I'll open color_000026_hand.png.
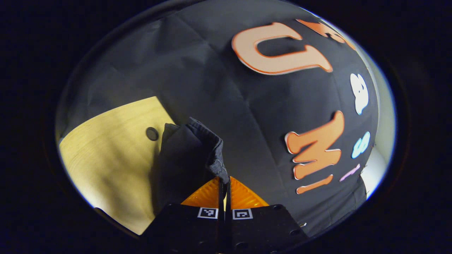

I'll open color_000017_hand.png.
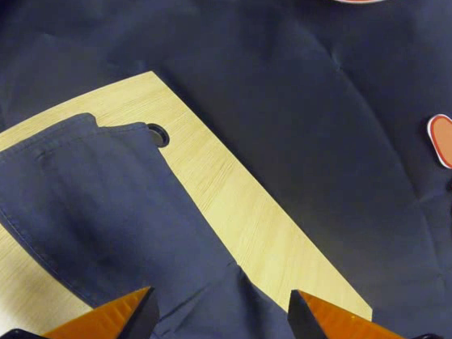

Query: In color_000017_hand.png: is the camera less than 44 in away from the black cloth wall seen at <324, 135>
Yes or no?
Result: yes
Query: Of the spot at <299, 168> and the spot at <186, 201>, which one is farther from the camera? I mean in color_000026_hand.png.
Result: the spot at <299, 168>
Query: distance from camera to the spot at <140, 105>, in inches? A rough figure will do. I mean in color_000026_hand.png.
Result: 15 in
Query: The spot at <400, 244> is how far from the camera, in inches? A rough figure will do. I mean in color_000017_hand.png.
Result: 21 in
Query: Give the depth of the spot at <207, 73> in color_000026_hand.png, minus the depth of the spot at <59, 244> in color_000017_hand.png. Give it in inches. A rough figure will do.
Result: 6 in
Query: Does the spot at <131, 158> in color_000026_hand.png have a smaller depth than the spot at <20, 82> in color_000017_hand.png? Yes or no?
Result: yes
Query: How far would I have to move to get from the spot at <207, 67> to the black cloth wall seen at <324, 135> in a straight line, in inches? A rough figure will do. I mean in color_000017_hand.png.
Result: 12 in
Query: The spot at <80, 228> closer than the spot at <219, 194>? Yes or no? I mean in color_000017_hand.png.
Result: yes
